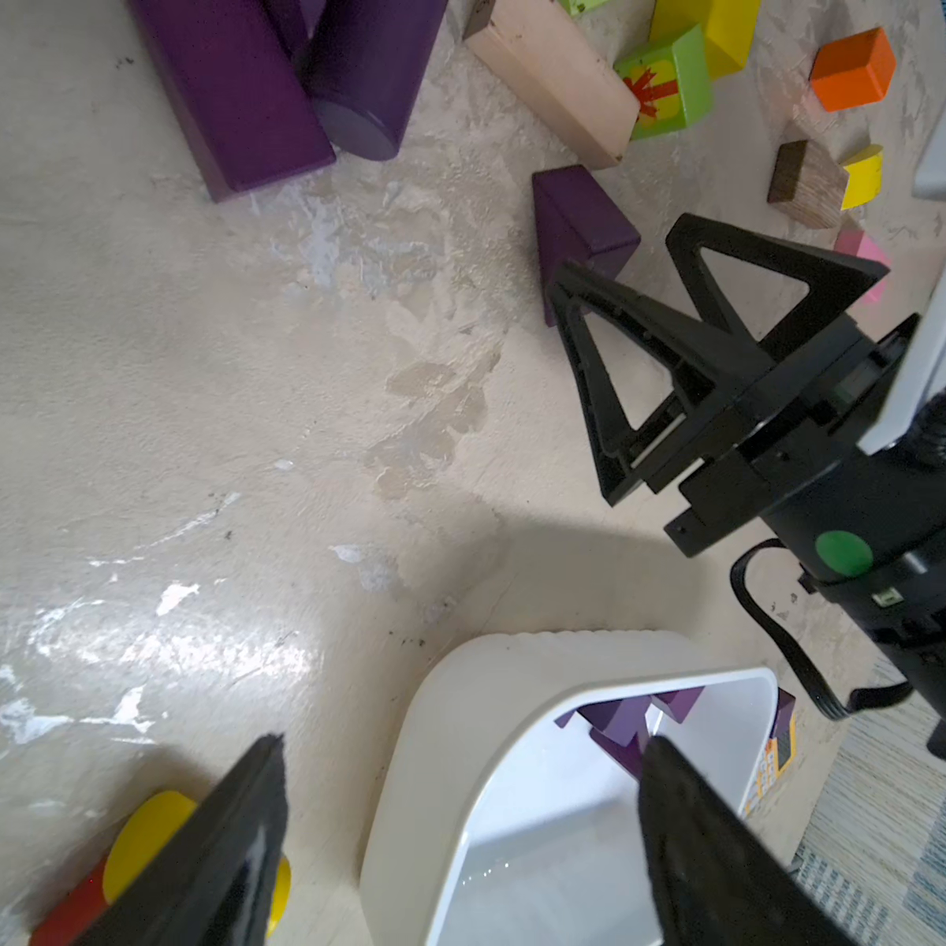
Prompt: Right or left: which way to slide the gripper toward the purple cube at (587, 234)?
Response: right

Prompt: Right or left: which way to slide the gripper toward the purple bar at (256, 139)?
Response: left

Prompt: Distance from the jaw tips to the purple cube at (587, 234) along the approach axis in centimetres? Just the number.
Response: 15.5

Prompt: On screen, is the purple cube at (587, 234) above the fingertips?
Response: yes

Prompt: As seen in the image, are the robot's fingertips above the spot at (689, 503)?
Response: no

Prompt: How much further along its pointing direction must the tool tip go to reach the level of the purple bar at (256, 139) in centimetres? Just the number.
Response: 8.7

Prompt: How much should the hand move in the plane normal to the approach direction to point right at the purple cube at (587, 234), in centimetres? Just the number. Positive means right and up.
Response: 4.7, 6.8

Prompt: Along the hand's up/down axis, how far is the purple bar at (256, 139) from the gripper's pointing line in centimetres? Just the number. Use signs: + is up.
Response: 9.5

